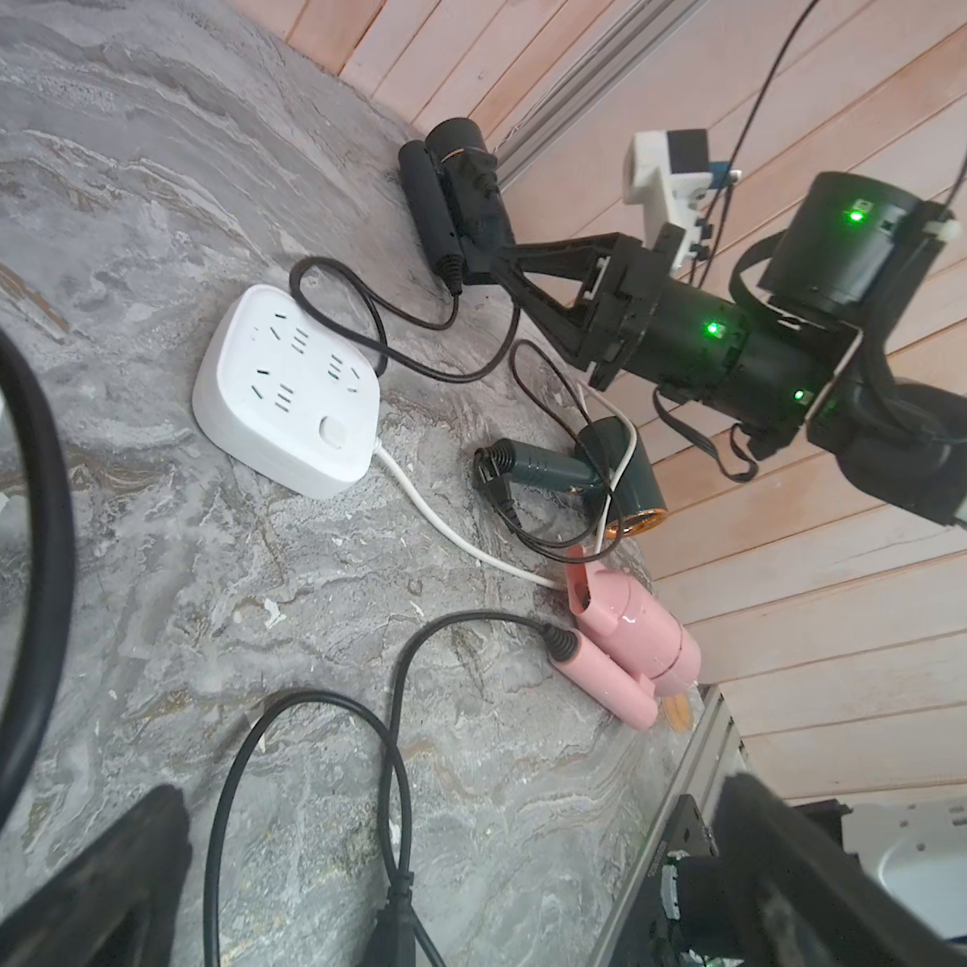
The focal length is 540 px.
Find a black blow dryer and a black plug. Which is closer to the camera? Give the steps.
Black blow dryer: pixel (448, 176), depth: about 52.6 cm
Black plug: pixel (389, 931), depth: about 23.6 cm
Compare the depths: 23.6 < 52.6
Closer to the camera: black plug
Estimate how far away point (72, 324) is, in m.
0.24
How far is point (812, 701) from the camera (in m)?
0.65
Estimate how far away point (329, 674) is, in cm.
27.8
